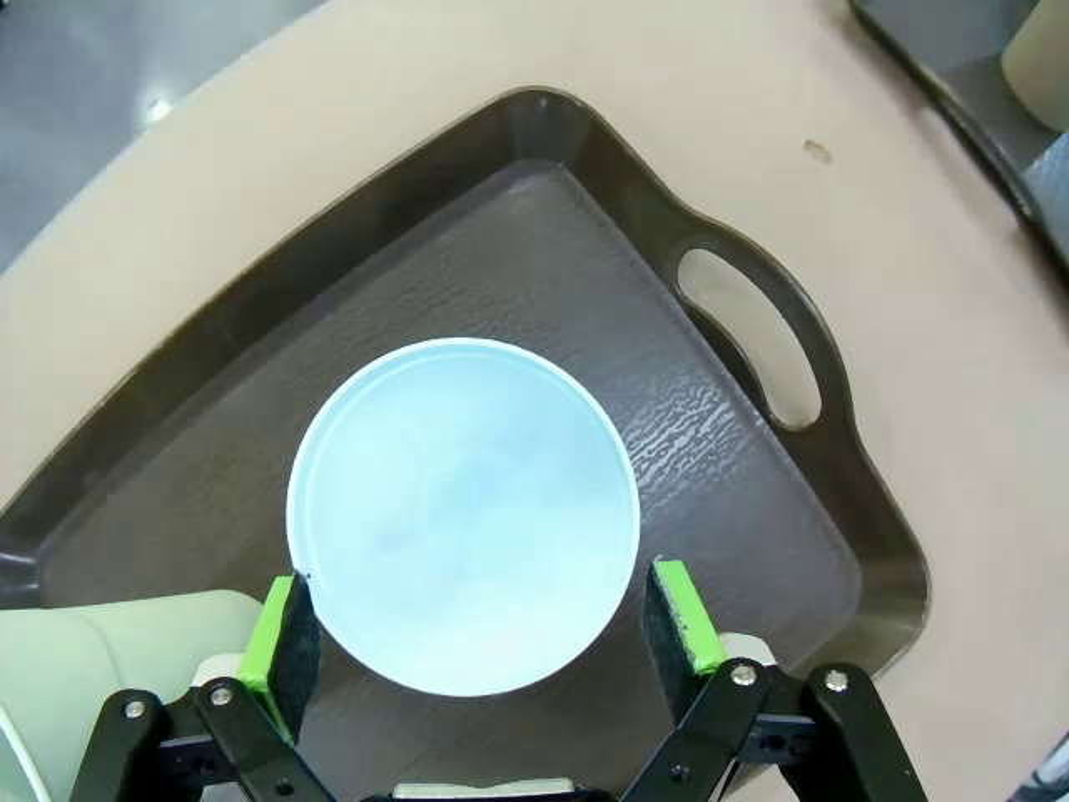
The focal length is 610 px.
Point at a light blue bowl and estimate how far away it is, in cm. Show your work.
Pixel: (461, 502)
Edge pixels: (389, 355), (540, 679)
Size in the image = sqrt((540 - 389)^2 + (679 - 355)^2) = 357 px
True size ≈ 11.3 cm
Distance = focal length * true size / size in the image = 610 * 11.3 / 357 = 19.3 cm
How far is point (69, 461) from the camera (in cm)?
23.4
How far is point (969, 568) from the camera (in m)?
0.224
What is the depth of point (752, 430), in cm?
23.6
